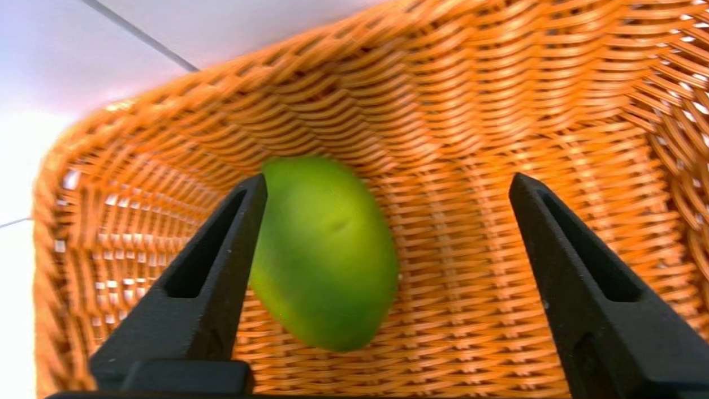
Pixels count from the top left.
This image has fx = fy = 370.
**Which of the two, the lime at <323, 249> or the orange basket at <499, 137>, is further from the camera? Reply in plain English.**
Looking at the lime at <323, 249> and the orange basket at <499, 137>, the one further back is the orange basket.

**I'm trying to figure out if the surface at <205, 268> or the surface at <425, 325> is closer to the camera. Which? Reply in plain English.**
Of the surface at <205, 268> and the surface at <425, 325>, the camera is closer to the surface at <205, 268>.

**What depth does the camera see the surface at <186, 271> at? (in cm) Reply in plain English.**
The camera depth at the surface at <186, 271> is 8.8 cm.

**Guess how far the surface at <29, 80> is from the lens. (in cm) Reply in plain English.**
The camera is separated from the surface at <29, 80> by 13.0 cm.

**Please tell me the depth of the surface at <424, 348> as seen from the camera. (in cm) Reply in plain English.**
Seen from the camera, the surface at <424, 348> lies at a depth of 18.0 cm.

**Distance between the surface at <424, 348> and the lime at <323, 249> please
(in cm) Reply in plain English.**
The 3D distance between the surface at <424, 348> and the lime at <323, 249> comes to 7.8 cm.

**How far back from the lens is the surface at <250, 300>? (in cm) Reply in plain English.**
The camera depth at the surface at <250, 300> is 20.8 cm.

